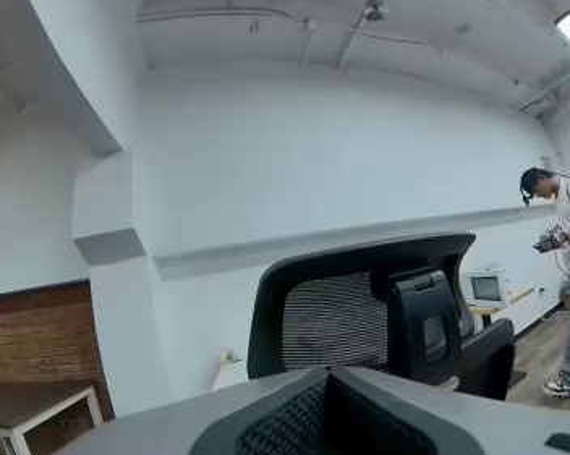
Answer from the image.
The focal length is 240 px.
further back: the point at (167, 131) or the point at (438, 162):
point at (438, 162)
measured depth of the point at (357, 38) (feet):
6.0
camera-nearest of the point at (259, 99) and the point at (523, 165):
point at (259, 99)
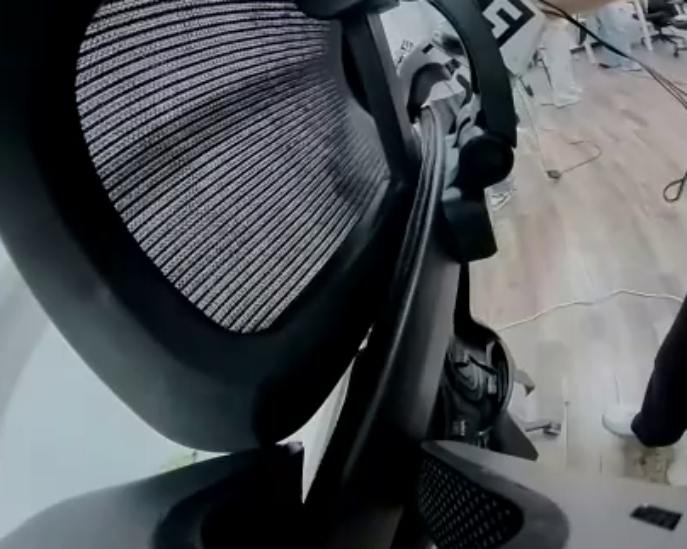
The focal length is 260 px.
further back: the point at (555, 150) or the point at (582, 182):
point at (555, 150)
measured depth of the point at (534, 172) (feet):
4.8
camera-nearest of the point at (546, 141) and the point at (582, 379):
point at (582, 379)
